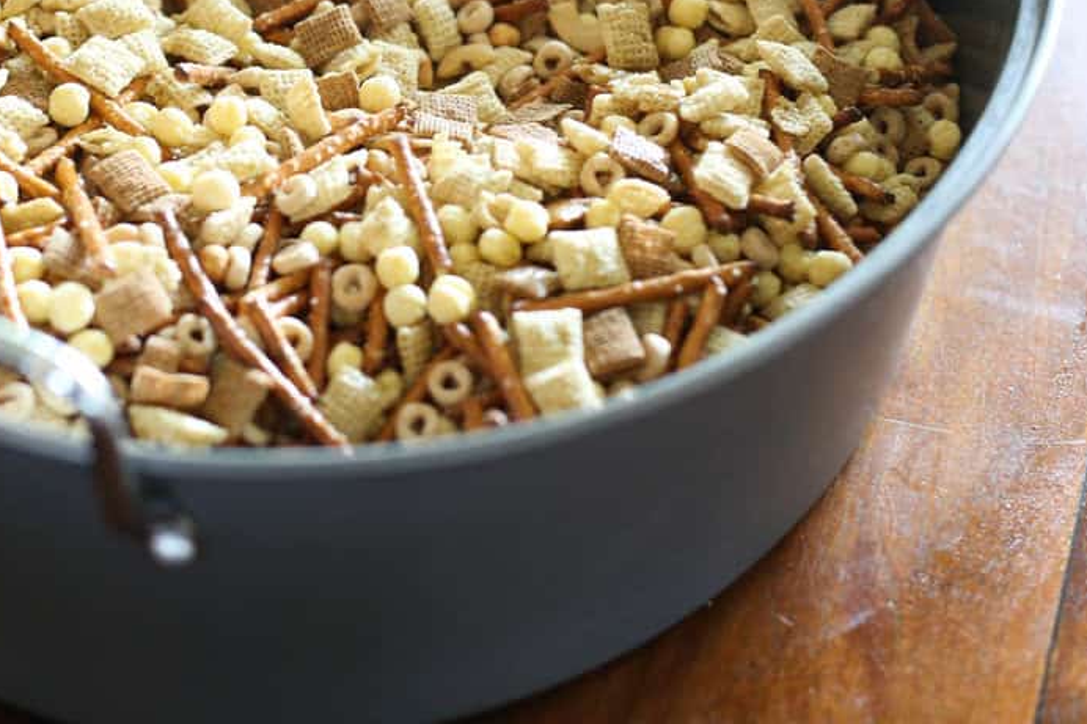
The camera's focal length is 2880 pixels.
Q: Quick sanity check: the snack mix pile more than 0.7 metres out from the camera?
A: yes
Q: how far apart the pretzel stick seen at (640, 289) and the snack mix pile seen at (385, 93)
[m] Leave out the unit.
A: 0.120
Q: Report the depth value at the pretzel stick seen at (640, 289). [m] Leave out the unit.
A: 0.759
Q: What distance separates pixel (866, 102) from the camera? [m] Leave out the unit.
A: 0.855
Q: Estimate the distance from the camera to pixel (431, 531). [m] Leave out the unit.
A: 0.655
Q: Camera distance of pixel (977, 427)? [m] Leave out the unit.
A: 0.807
